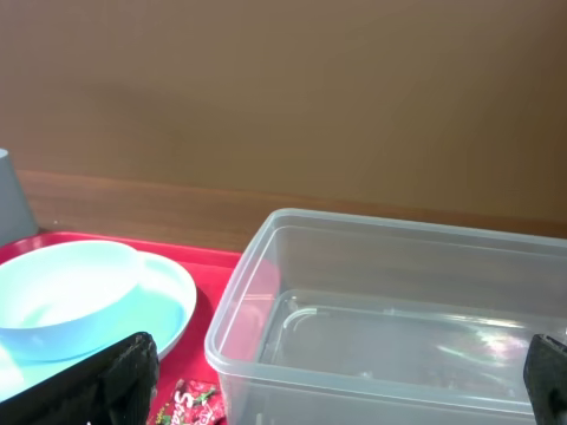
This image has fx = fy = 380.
### Moving forward 0.046 metres along where it's aimed, does the hand stay short of the small red printed snack wrapper at (194, 407)? Reply YES or NO.
YES.

### Give the along-axis distance from the fingertip plane to the plate at (2, 376). Answer in meters. Answer in a sentence.
Along where the gripper points, the separation between its tips and the plate at (2, 376) is 0.130 metres.

### Left or right: which way must the jaws travel to line up with the small red printed snack wrapper at (194, 407)? Answer in a sentence.
The lateral correction needed for the small red printed snack wrapper at (194, 407) is to the left.

### For the plate at (2, 376), what's the left/right correction for the gripper in meters? Answer in a sentence.
The arm's lateral step to align the jaws with the plate at (2, 376) is 0.249 metres to the left.

